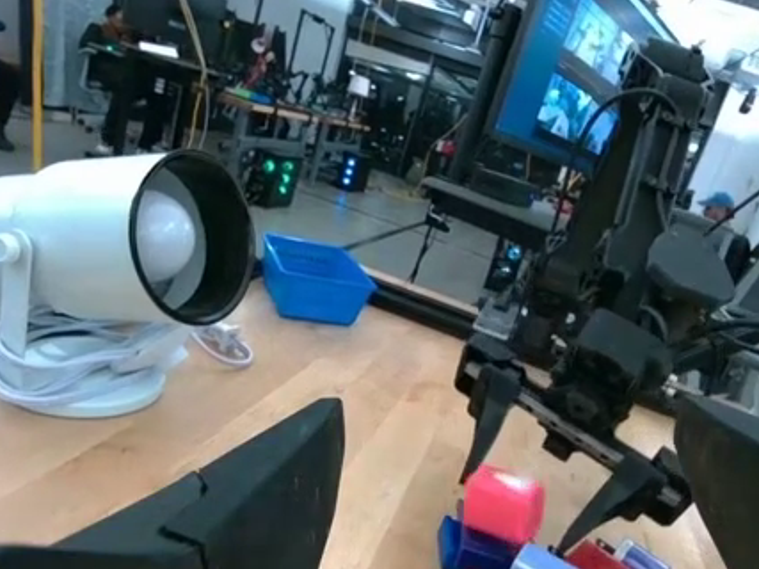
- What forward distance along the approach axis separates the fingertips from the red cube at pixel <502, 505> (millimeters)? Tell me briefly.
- About 176 mm.
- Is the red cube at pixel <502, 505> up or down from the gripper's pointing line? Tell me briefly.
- The gripper should go down.
